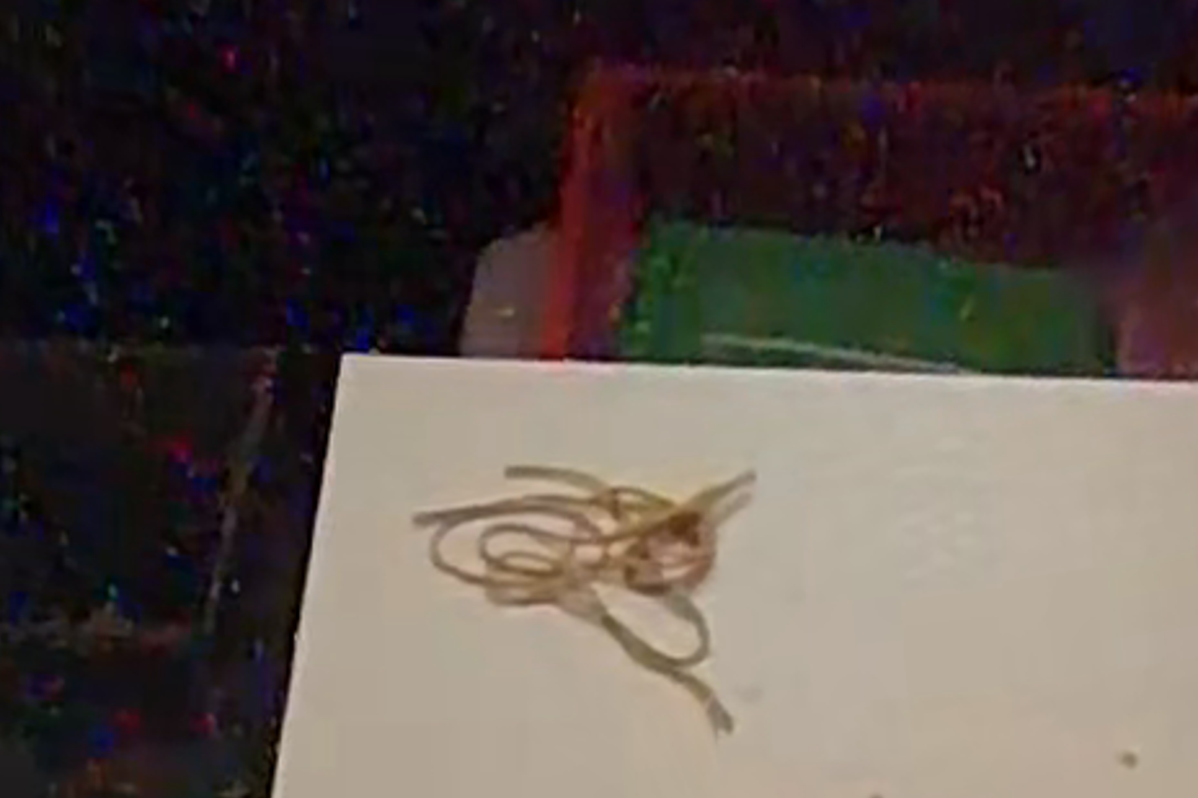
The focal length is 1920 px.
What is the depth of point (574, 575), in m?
0.654
